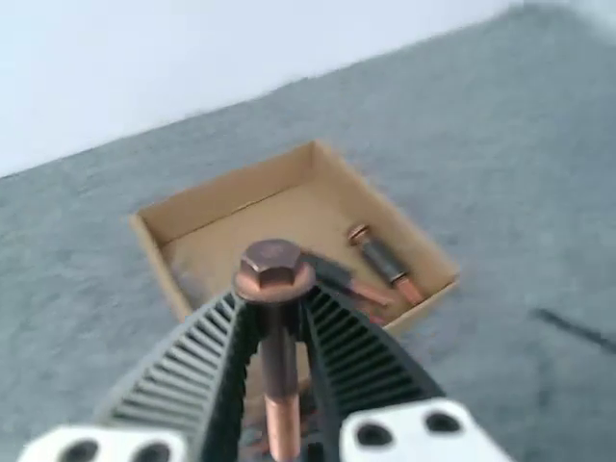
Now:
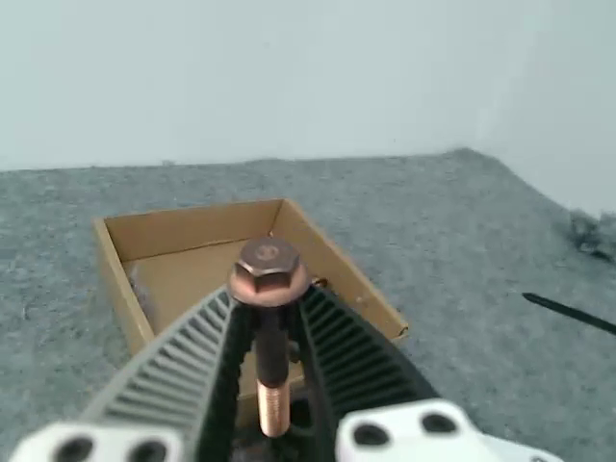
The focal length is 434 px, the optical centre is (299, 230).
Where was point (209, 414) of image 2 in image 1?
on the gripper
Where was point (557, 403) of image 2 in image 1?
out of view
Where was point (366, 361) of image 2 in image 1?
on the gripper
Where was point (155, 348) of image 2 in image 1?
on the gripper
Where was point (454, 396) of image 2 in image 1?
[520, 338]
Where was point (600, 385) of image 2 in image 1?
out of view
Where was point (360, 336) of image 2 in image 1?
on the gripper
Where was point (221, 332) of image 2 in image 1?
on the gripper
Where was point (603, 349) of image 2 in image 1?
out of view
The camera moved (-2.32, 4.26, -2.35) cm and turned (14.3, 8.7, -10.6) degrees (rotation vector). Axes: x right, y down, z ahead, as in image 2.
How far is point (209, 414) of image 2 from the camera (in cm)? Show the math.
In image 1: it moves with the camera, so can't triangulate
Depth by eye: about 8.4 cm
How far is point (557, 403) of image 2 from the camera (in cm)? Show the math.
In image 1: out of view, so can't triangulate
Depth by eye: about 28.9 cm
